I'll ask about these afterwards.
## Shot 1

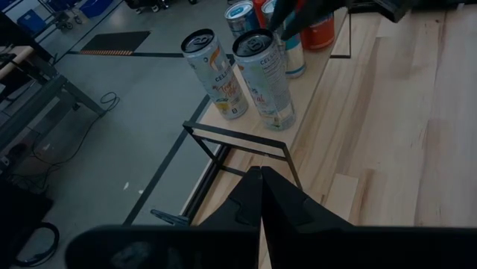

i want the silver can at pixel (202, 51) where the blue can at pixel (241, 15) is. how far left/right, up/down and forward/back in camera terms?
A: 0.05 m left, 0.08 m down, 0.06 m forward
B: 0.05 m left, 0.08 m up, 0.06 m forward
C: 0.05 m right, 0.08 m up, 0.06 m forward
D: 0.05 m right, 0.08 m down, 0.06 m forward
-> C
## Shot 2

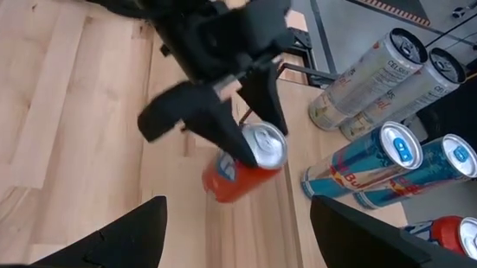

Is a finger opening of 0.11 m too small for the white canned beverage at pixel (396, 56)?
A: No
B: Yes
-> A
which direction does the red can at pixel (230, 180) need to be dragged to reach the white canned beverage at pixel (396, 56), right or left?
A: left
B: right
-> B
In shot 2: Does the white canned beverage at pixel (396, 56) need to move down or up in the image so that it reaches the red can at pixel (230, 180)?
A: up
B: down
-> B
